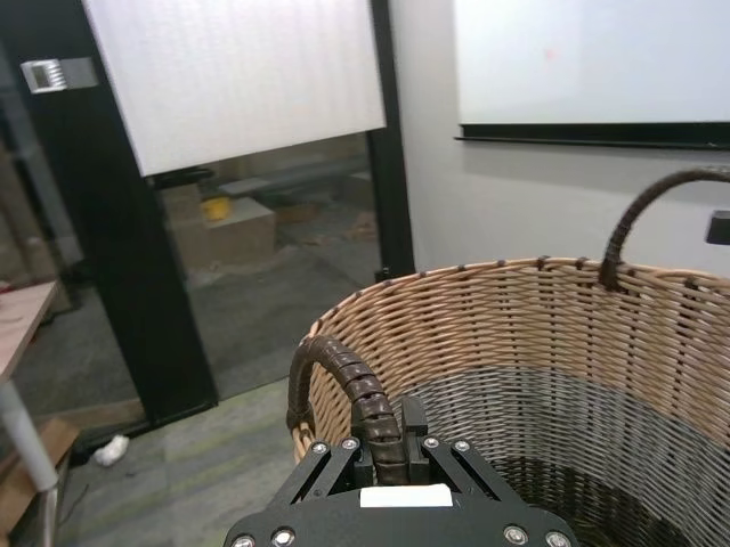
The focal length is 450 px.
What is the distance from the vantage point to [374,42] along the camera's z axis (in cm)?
180.4

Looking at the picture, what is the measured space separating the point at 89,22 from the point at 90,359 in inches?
46.03

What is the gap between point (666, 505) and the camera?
263mm

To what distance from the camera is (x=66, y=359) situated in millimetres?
1657

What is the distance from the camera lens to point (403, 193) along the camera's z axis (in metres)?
2.049

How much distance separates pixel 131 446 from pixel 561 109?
1940 mm

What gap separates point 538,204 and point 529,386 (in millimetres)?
1168

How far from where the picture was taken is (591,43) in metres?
1.077

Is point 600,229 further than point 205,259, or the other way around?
point 205,259

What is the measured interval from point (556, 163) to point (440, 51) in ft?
2.023

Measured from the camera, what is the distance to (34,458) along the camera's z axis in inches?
53.76

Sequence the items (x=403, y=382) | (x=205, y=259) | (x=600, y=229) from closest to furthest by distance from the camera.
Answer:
(x=403, y=382) → (x=600, y=229) → (x=205, y=259)

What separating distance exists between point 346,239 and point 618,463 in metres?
1.802

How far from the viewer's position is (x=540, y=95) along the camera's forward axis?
4.094 ft

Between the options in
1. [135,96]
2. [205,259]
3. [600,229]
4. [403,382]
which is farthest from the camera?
[205,259]

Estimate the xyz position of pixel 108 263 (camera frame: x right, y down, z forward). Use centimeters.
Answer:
(-91.1, -5.2, 161.6)

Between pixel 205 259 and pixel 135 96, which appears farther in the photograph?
pixel 205 259

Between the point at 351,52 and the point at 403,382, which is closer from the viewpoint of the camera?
the point at 403,382

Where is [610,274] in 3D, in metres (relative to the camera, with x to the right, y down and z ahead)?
(0.160, -0.003, 0.284)

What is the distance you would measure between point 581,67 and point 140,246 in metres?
1.523

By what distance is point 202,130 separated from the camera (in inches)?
63.94

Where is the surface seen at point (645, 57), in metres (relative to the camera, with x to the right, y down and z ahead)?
(0.630, -0.488, 0.980)

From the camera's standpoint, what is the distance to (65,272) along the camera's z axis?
1.571 m
